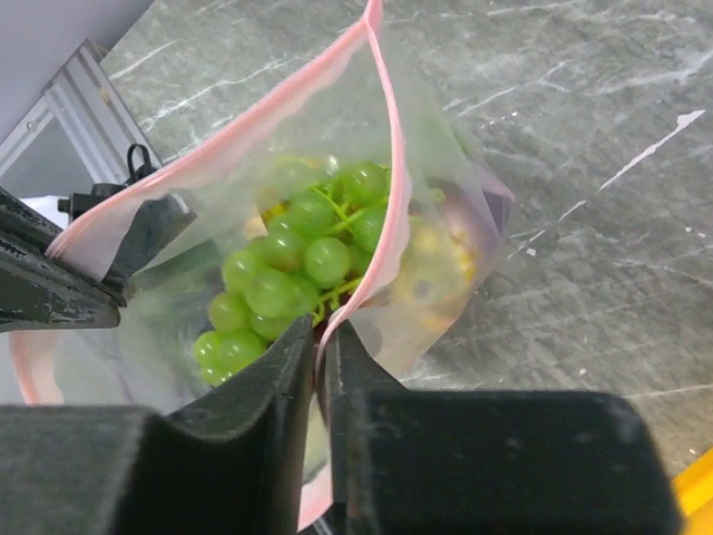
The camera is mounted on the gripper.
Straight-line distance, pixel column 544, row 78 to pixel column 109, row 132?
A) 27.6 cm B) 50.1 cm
B) 50.1 cm

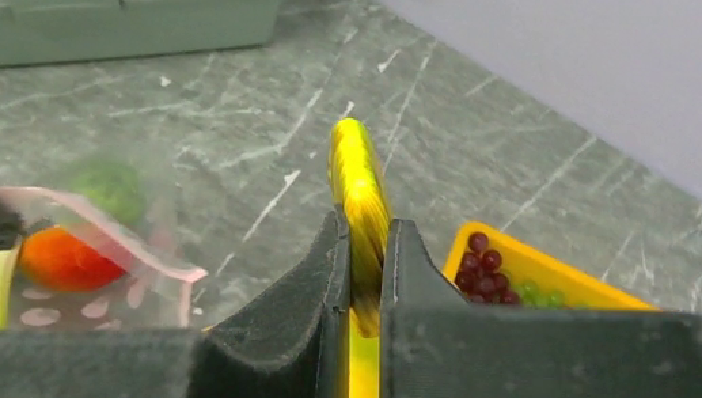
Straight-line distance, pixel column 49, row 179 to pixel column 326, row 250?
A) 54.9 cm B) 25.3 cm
A) 54.9 cm

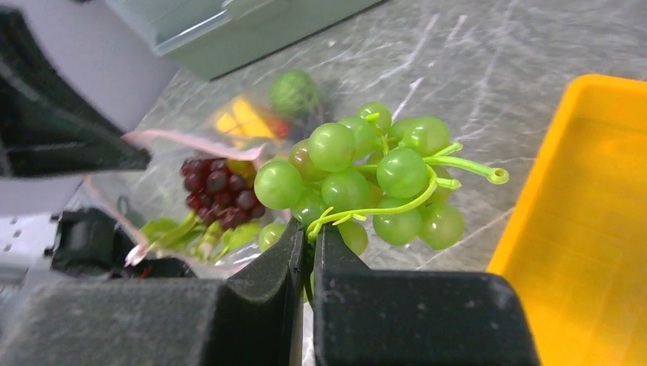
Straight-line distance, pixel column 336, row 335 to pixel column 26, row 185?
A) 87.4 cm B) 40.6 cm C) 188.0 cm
A) 87.4 cm

